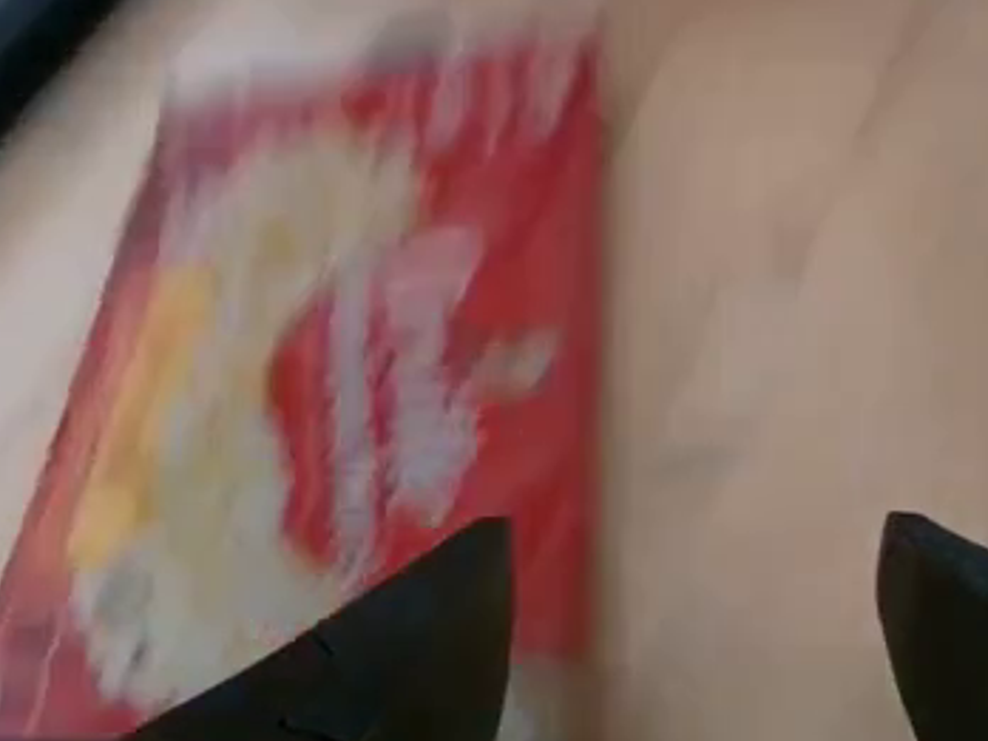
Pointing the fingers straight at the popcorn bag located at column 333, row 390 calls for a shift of 0.06 m left and 0.01 m up.
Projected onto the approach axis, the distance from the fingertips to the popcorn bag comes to 0.04 m.
